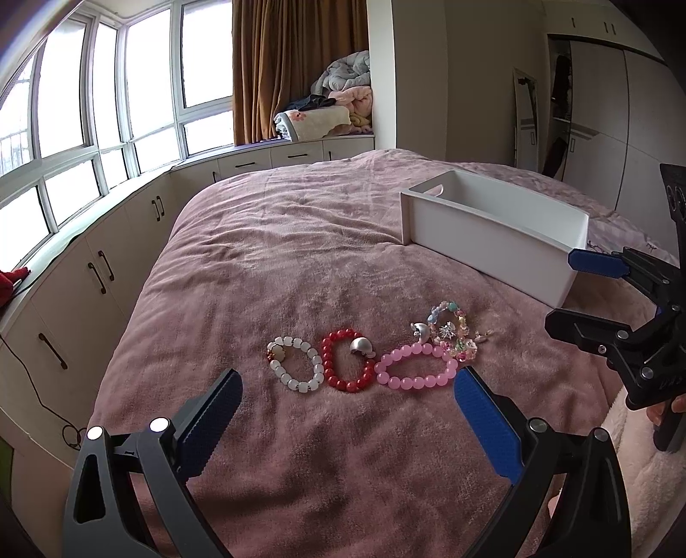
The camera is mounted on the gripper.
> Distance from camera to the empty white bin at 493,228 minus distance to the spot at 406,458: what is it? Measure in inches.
5.0
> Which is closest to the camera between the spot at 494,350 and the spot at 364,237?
spot at 494,350
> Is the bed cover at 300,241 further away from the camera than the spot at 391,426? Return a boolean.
true
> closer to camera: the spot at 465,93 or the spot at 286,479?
spot at 286,479
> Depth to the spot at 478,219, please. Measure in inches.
12.5
